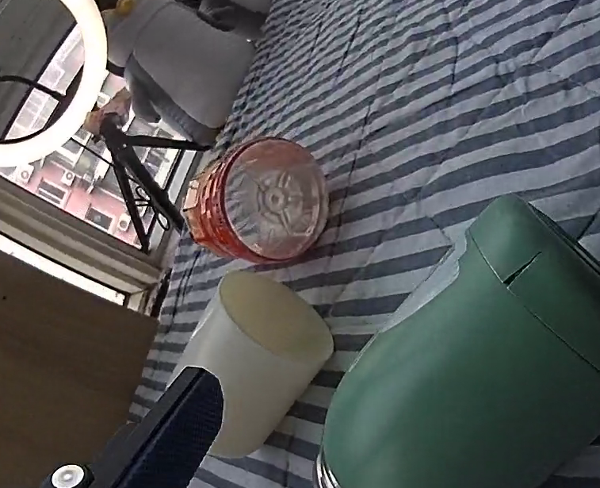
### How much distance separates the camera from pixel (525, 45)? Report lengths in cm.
Roughly 24.0 cm

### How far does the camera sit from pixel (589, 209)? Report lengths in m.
Roughly 0.169 m

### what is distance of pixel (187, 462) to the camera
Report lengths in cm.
Roughly 9.6 cm

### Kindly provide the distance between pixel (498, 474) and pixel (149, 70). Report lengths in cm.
Roughly 69.3 cm

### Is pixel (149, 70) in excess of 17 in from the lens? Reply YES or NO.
YES

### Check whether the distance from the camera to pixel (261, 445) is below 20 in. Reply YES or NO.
YES

